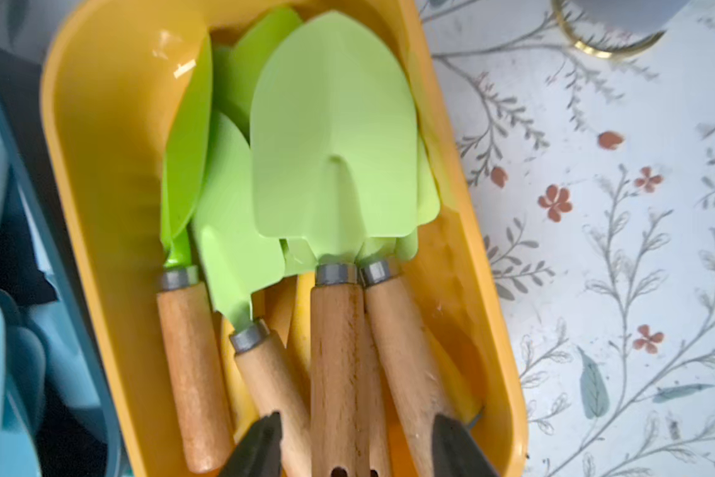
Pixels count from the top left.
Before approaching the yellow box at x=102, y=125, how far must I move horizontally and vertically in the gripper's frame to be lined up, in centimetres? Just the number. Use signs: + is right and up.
-12.1, 2.9

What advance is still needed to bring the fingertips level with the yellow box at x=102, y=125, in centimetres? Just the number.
12.7

